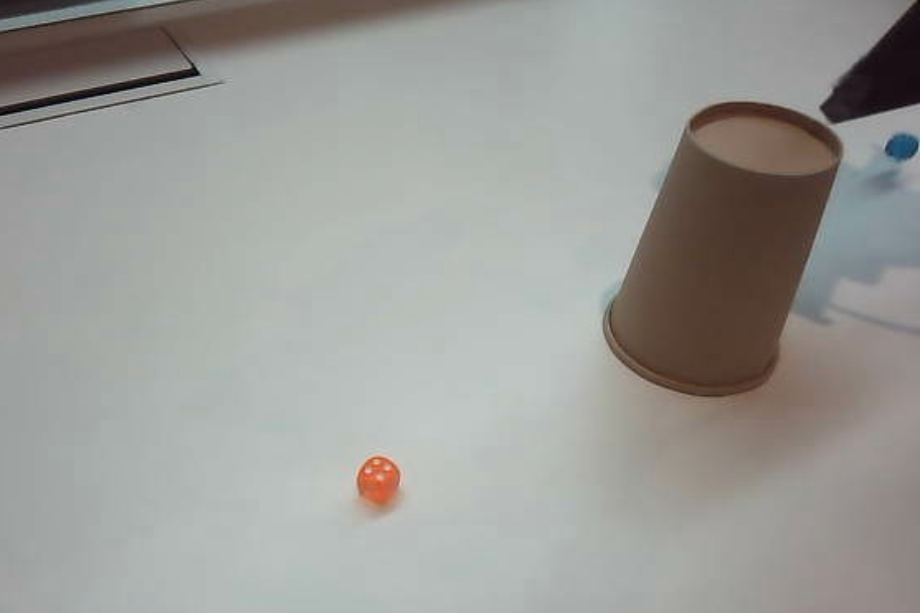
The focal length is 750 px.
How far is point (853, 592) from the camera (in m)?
0.240
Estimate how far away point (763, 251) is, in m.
0.260
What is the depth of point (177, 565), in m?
0.245
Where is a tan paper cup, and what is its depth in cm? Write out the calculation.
Location: (694, 321)
Endpoints: (673, 388), (768, 105)
Size in pixels = √((768 − 673)² + (388 − 105)²) = 299 px
Physical size ≈ 11.0 cm
Depth = focal length × physical size / size in pixels = 750 × 11.0 / 299 = 27.6 cm
